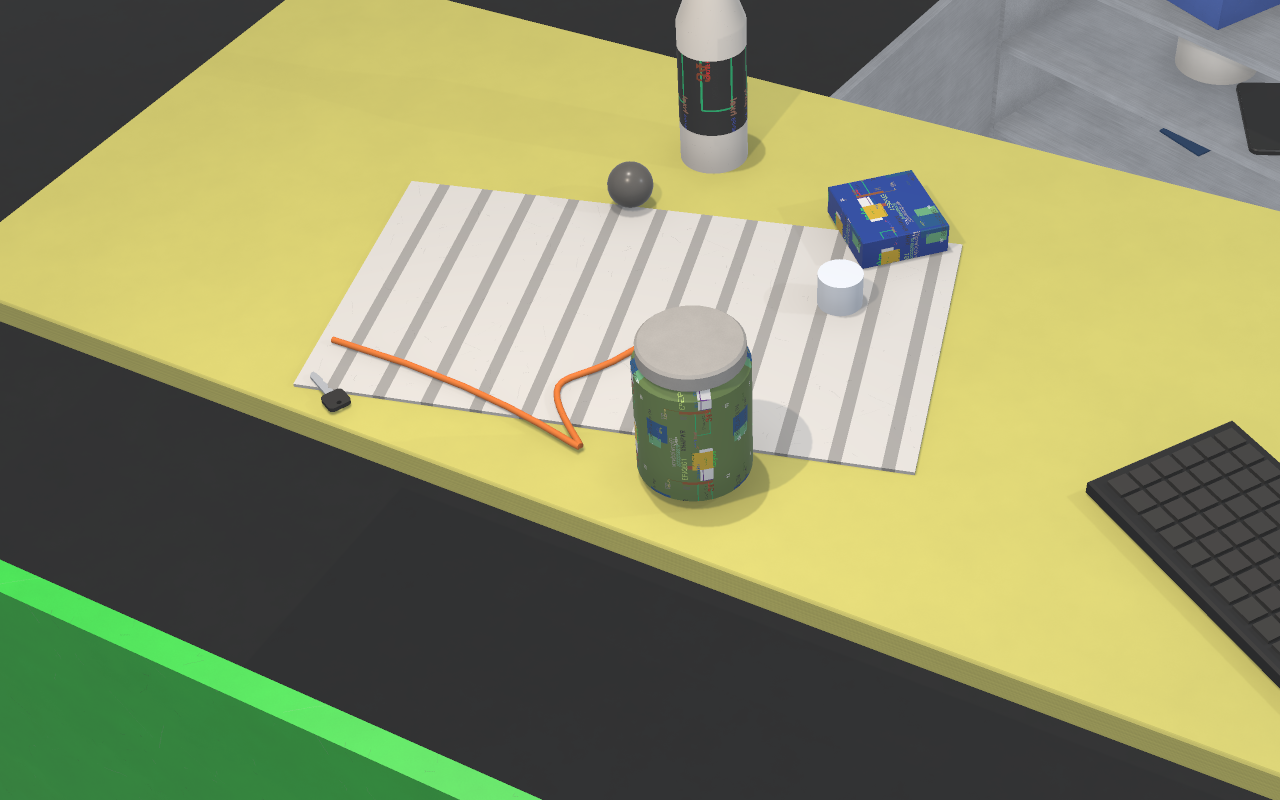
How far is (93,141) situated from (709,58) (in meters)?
2.134

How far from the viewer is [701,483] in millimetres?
1309

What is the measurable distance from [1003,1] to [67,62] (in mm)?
1976

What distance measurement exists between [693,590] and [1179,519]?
50.56 inches

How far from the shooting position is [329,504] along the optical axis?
8.751ft

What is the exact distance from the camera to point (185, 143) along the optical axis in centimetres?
170.6

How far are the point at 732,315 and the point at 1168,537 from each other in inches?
15.58

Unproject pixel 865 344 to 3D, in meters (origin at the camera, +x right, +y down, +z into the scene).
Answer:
(0.177, -0.044, 1.447)

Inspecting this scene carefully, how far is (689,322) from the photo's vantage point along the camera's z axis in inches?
50.71

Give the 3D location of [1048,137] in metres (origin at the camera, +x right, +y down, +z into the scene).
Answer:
(0.564, -0.362, 2.547)

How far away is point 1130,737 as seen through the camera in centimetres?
118.2

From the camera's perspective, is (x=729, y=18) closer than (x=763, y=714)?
Yes

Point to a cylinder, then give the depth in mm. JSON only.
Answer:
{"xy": [840, 287], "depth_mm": 1455}

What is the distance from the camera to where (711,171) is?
163.0 cm

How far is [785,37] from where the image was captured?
3543mm

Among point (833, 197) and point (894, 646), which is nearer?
point (894, 646)

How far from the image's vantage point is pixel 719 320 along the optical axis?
50.71 inches

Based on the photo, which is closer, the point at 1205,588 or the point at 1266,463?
the point at 1205,588

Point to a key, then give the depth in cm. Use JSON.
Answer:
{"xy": [331, 395], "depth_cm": 142.8}
